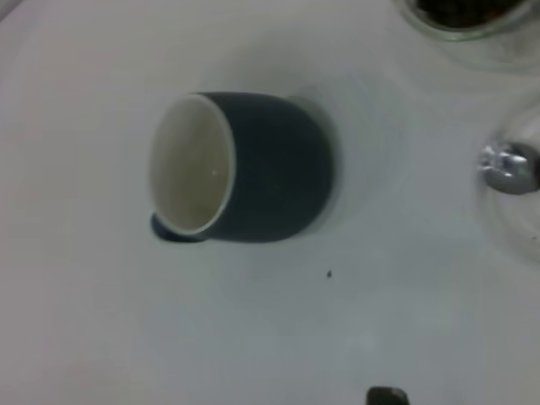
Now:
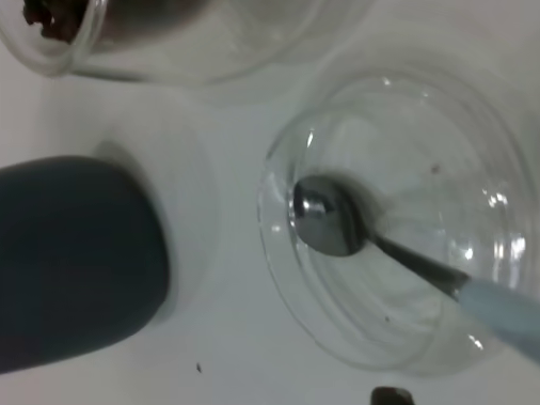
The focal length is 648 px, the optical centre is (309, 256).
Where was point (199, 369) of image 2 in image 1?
[328, 274]
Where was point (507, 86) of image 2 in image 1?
out of view
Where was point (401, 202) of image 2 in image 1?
out of view
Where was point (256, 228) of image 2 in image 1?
[436, 173]
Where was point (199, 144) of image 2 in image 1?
[401, 110]
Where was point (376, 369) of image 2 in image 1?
[514, 272]
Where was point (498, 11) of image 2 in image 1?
out of view
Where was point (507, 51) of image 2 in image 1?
out of view
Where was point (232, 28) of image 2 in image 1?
[466, 41]
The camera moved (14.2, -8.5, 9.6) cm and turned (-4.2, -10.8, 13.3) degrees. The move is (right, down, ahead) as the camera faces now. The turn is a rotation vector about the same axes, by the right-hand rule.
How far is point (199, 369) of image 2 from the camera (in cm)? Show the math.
Match in image 1: (328, 274)
Lens distortion: small
Corrected for the turn = (328, 274) rotated by (4.2, 10.8, -13.3) degrees = (450, 207)
Parallax in x = 450 - 199 = 251 px
Pixels from centre = 450 - 309 = 141 px
Depth = (focal length × move right - pixels from centre × move ahead) / parallax = (648 × 14.2 - 141 × 9.6) / 251 = (9201.6 - 1353.6) / 251 = 7848 / 251 = 31.3 cm
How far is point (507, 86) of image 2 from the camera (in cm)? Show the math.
Match in image 1: out of view, so can't triangulate
Depth by eye ≈ 15.5 cm
